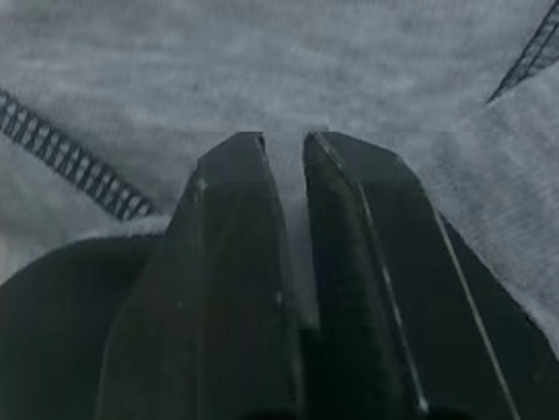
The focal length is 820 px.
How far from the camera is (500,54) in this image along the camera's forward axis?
4.26 inches

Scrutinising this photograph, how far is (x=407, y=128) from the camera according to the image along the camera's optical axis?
0.105 meters

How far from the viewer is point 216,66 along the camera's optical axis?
0.113m

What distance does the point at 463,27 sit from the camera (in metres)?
0.111

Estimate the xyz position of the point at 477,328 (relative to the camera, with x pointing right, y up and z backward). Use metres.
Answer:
(0.015, -0.009, -0.065)

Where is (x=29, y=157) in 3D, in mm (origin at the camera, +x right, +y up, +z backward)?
(-35, 7, -111)

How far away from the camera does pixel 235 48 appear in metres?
0.114

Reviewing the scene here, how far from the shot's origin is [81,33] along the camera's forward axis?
0.115 meters

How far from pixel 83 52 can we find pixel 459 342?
73mm

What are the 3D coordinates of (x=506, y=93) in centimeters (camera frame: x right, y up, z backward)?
(2.7, 1.4, -9.9)

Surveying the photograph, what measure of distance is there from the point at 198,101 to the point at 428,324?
5.6cm

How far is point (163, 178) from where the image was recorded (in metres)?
0.107

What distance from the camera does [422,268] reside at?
68 millimetres

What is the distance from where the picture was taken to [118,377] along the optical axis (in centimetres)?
6.2

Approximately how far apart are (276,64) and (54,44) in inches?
1.29

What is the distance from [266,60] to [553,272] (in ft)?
0.157
